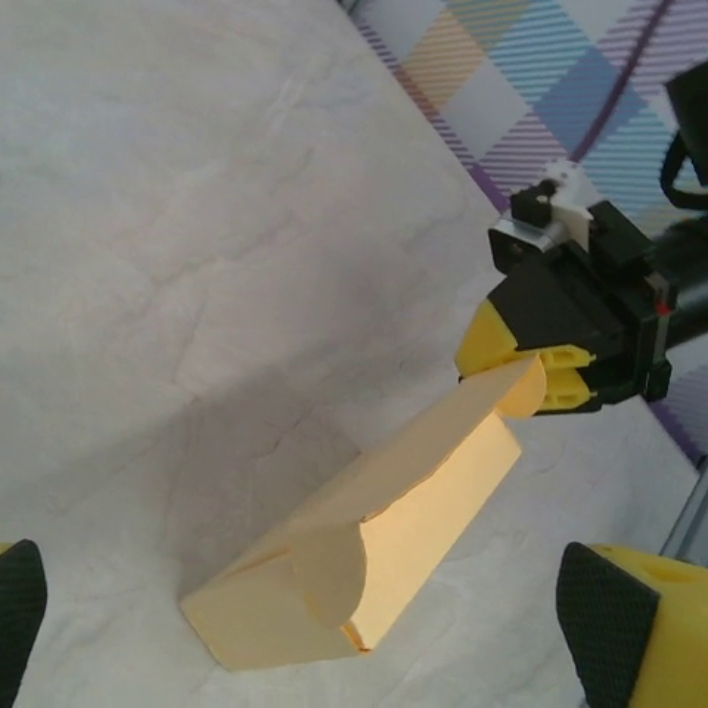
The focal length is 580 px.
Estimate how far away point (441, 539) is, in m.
0.233
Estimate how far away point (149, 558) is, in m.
0.274
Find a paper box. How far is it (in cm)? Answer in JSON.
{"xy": [319, 590], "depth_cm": 18.7}
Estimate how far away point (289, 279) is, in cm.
42.4
